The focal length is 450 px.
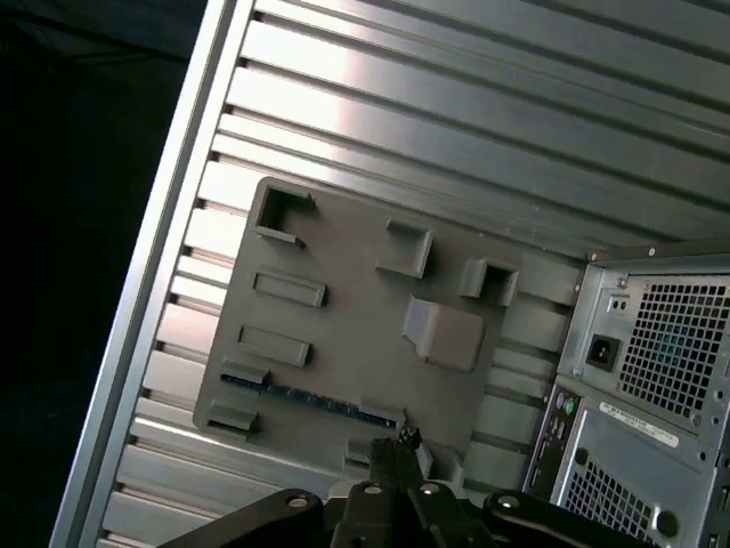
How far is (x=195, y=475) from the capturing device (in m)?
0.36

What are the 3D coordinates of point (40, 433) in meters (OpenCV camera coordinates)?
(-0.842, 0.399, 1.165)

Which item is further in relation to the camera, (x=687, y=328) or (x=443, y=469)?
(x=443, y=469)

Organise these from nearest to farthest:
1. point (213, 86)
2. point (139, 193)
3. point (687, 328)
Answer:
1. point (687, 328)
2. point (213, 86)
3. point (139, 193)

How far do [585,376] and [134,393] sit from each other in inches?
13.84

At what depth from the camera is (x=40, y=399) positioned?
116.3 cm

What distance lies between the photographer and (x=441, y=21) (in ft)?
1.19

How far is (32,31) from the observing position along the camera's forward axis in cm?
115.8

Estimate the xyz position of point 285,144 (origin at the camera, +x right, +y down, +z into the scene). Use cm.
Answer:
(-6.2, -10.8, 36.1)

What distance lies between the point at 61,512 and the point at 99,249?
0.95 meters

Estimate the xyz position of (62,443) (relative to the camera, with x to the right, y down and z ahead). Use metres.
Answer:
(-0.786, 0.426, 1.166)

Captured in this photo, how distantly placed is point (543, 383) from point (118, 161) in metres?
1.18

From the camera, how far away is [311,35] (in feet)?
1.19

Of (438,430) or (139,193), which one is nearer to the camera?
(438,430)

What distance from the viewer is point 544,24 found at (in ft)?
1.19

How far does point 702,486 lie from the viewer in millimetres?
201

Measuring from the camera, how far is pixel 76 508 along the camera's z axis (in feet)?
1.17

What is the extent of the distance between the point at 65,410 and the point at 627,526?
132.0 centimetres

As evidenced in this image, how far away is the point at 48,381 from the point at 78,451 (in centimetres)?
100.6

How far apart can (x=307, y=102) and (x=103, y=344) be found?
3.499 ft

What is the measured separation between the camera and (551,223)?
36.5 cm

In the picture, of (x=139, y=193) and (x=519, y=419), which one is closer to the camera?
(x=519, y=419)

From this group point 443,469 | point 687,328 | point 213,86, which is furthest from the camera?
point 213,86
